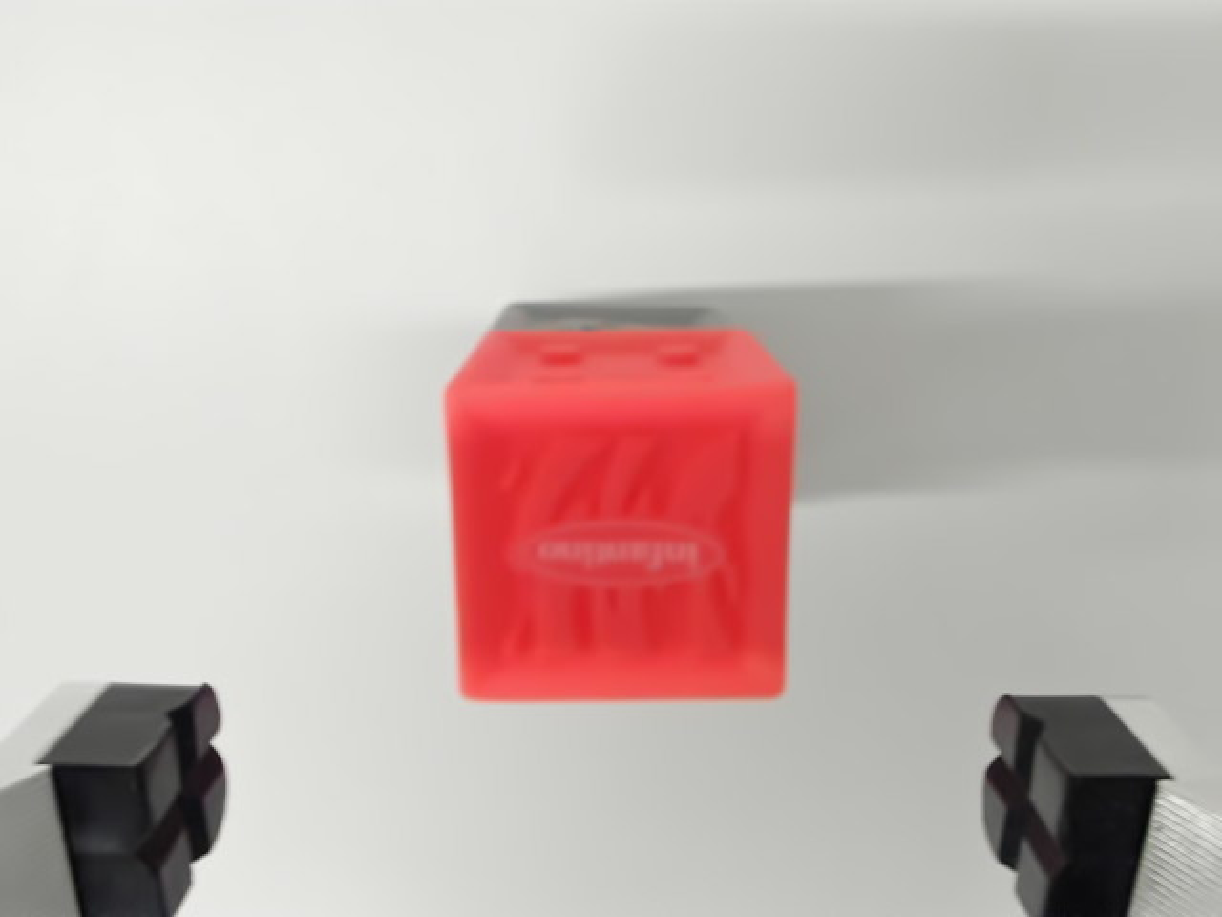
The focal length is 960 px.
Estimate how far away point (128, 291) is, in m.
0.249
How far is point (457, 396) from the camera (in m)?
0.152
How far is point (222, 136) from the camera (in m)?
0.239
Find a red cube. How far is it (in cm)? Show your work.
Location: (621, 440)
Endpoints: (453, 502), (791, 502)
Apparent size = 791 - 453 = 338 px
Physical size ~ 5.4 cm
Distance = focal length * physical size / apparent size = 960 * 5.4 / 338 = 15.3 cm
